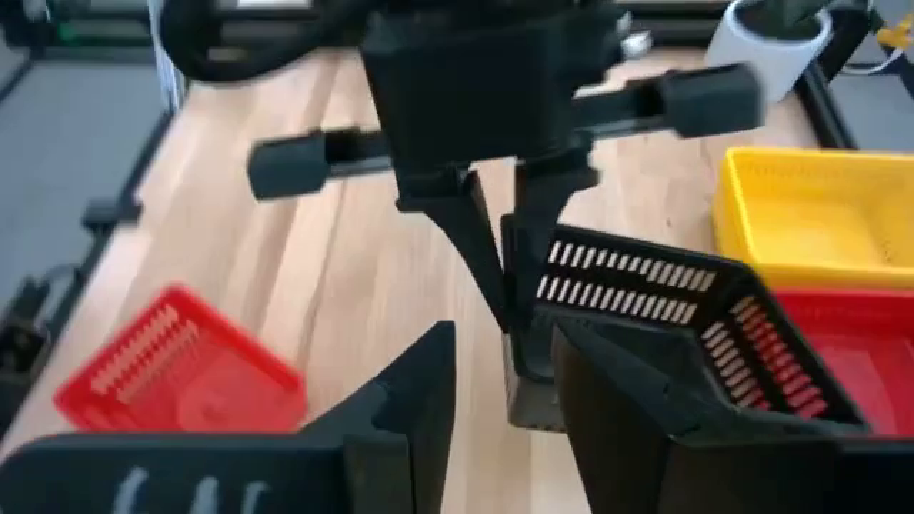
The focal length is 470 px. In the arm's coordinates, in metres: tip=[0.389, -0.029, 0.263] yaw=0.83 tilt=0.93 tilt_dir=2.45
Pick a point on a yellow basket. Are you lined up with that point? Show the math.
Yellow basket: at (814, 207)
Spot straight below the gripper: (496, 486)
Error right in the image ~ 0.296 m
Error up in the image ~ 0.223 m
Image right, in the arm's axes = (cos(yaw), sin(yaw)) = (cos(0.83), sin(0.83)) = (0.675, 0.738)
Image up, in the arm's axes = (-sin(yaw), cos(yaw)) = (-0.738, 0.675)
Move = error right * image right + error up * image up = 0.296 * (0.675, 0.738) + 0.223 * (-0.738, 0.675) = (0.035, 0.369) m
Target = tip + move = (0.389, -0.029) + (0.035, 0.369) = (0.424, 0.340) m
Distance to move = sqrt(0.035**2 + 0.369**2) = 0.371 m
Lined up (within 0.02 m)? 0.371 >= 0.02, so no
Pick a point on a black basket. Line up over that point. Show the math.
Black basket: at (617, 277)
Spot straight below the gripper: (496, 486)
Error right in the image ~ 0.071 m
Error up in the image ~ 0.091 m
Image right, in the arm's axes = (cos(yaw), sin(yaw)) = (cos(0.83), sin(0.83)) = (0.675, 0.738)
Image up, in the arm's axes = (-sin(yaw), cos(yaw)) = (-0.738, 0.675)
Move = error right * image right + error up * image up = 0.071 * (0.675, 0.738) + 0.091 * (-0.738, 0.675) = (-0.019, 0.114) m
Target = tip + move = (0.389, -0.029) + (-0.019, 0.114) = (0.370, 0.085) m
Distance to move = sqrt((-0.019)**2 + 0.114**2) = 0.116 m
Lined up to begin with (within 0.02 m)? 0.116 >= 0.02, so no
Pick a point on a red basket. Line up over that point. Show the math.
Red basket: at (182, 377)
Spot straight below the gripper: (496, 486)
Error right in the image ~ -0.256 m
Error up in the image ~ 0.080 m
Image right, in the arm's axes = (cos(yaw), sin(yaw)) = (cos(0.83), sin(0.83)) = (0.675, 0.738)
Image up, in the arm's axes = (-sin(yaw), cos(yaw)) = (-0.738, 0.675)
Move = error right * image right + error up * image up = -0.256 * (0.675, 0.738) + 0.080 * (-0.738, 0.675) = (-0.232, -0.135) m
Target = tip + move = (0.389, -0.029) + (-0.232, -0.135) = (0.157, -0.164) m
Distance to move = sqrt((-0.232)**2 + (-0.135)**2) = 0.268 m
Lined up to begin with (within 0.02 m)? 0.268 >= 0.02, so no
